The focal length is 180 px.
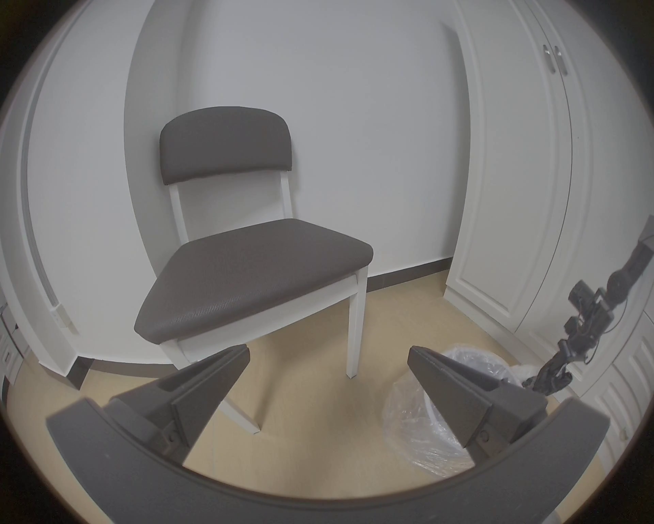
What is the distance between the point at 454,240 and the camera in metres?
1.00

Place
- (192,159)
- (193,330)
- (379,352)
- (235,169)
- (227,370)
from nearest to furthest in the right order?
(227,370), (193,330), (192,159), (235,169), (379,352)

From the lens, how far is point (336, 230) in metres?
0.72

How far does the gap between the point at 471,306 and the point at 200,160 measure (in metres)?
1.15

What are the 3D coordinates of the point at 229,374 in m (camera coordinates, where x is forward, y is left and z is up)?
(0.070, 0.047, -0.054)

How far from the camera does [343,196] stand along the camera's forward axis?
0.67 m

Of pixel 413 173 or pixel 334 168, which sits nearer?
pixel 334 168

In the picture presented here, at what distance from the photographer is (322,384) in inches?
19.08

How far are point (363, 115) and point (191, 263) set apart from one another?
0.74 meters

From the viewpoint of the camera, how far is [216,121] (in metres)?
0.35

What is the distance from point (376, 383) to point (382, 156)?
836 mm

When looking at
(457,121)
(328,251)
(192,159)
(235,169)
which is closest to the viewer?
(328,251)

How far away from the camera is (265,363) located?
556mm

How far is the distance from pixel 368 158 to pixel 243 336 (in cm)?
71.3

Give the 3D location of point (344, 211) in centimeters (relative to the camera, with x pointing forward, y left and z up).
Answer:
(69.6, -7.0, 21.0)

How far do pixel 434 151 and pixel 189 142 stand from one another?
983 millimetres

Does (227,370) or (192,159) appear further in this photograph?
(192,159)

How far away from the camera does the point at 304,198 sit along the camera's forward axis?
0.62 m

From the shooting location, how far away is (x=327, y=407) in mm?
419

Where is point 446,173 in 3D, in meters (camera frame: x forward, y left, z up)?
(0.765, -0.635, 0.479)

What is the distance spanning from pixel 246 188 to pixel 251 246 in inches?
12.50

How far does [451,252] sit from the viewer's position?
1.04 m

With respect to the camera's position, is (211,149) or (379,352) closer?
(211,149)
